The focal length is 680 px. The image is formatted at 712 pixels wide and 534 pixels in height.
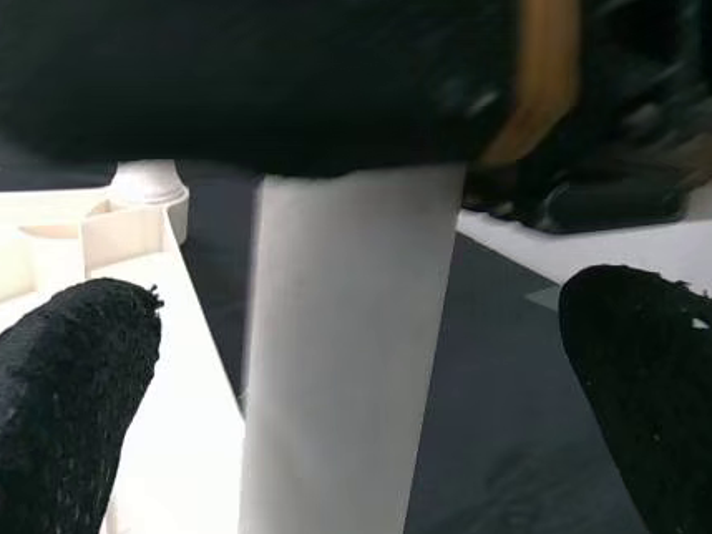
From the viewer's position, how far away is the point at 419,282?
0.095 meters

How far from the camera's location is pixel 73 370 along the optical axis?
0.073 m

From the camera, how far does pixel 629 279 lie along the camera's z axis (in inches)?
3.61

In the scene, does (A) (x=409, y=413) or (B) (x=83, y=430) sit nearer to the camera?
(B) (x=83, y=430)

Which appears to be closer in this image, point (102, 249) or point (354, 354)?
point (354, 354)

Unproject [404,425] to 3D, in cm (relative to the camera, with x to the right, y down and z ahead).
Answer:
(0.7, 2.4, 10.5)

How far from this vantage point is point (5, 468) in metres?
0.059

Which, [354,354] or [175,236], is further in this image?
[175,236]

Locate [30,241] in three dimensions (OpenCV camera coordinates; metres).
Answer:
(-0.173, -0.013, 0.344)

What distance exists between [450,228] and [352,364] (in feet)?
0.079

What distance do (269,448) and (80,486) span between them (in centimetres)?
3.8

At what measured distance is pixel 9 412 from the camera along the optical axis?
0.205 ft

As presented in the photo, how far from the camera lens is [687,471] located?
7.3 centimetres

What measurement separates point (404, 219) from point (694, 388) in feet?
0.133

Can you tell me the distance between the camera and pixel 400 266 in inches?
3.63

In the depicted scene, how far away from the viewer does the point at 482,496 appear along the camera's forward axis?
0.263m

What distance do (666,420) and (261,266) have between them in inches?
2.19

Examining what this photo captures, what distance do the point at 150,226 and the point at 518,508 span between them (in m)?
0.247

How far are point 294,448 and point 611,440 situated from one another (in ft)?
0.148

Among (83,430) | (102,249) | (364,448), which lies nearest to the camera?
(83,430)

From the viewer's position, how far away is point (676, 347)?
0.077m

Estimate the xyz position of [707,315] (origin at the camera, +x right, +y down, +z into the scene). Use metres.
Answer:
(0.040, 0.006, 0.079)

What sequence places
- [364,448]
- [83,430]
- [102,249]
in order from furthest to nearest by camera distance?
[102,249] → [364,448] → [83,430]
